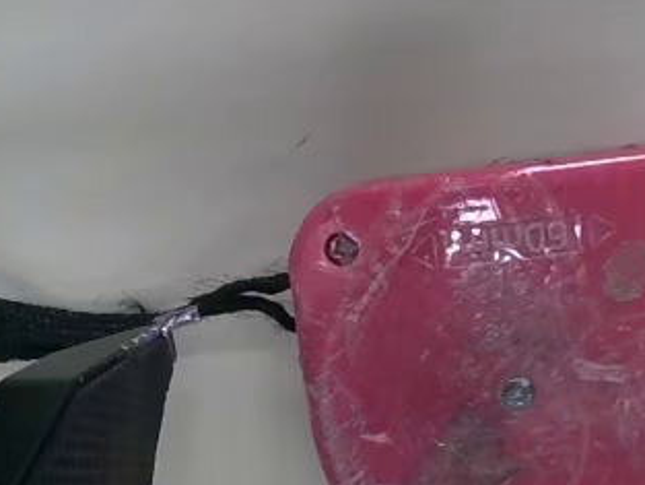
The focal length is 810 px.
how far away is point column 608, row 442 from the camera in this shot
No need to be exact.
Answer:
0.10 metres
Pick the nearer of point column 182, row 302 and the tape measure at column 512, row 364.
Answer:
The tape measure at column 512, row 364
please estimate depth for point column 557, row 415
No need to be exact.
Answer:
0.10 metres
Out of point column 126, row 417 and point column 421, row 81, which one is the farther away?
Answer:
Point column 421, row 81
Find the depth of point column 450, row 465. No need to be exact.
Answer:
0.10 metres
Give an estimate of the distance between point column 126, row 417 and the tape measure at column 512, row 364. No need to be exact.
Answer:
0.04 metres
